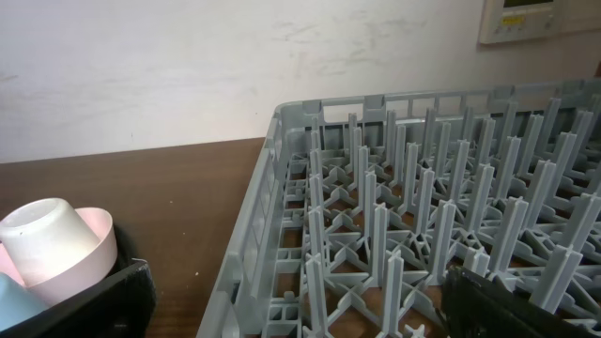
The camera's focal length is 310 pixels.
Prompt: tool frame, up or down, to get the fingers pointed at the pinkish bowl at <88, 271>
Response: down

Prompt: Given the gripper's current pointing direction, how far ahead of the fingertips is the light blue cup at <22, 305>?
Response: 9.2 centimetres

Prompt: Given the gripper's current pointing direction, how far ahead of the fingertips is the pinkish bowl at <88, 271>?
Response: 16.4 centimetres

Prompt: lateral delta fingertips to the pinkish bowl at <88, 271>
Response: 21.6 centimetres to the left

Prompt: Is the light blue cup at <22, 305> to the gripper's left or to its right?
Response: left

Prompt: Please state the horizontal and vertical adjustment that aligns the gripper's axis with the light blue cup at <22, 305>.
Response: 21.0 centimetres to the left, 12.0 centimetres down

